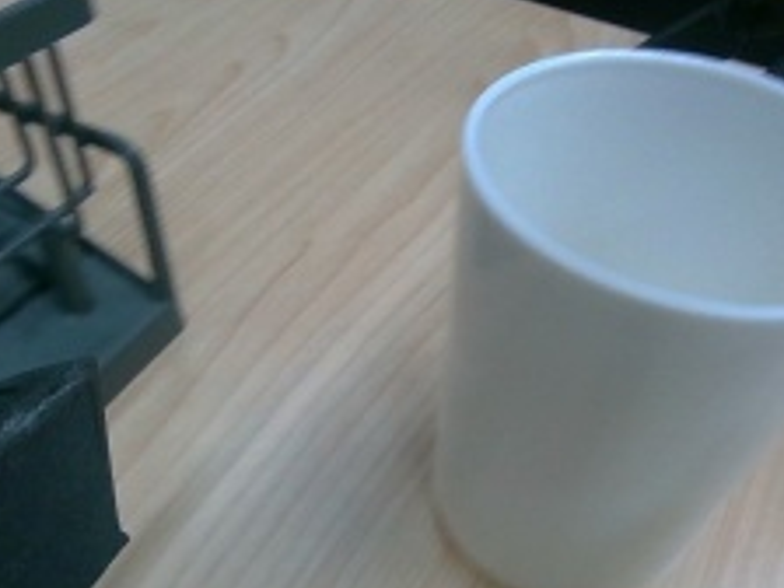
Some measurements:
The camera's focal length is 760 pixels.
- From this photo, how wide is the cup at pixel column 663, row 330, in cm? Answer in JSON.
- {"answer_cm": 6.9}
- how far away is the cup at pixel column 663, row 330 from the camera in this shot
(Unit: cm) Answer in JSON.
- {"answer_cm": 10.6}
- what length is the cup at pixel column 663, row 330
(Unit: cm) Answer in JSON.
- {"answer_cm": 11.2}
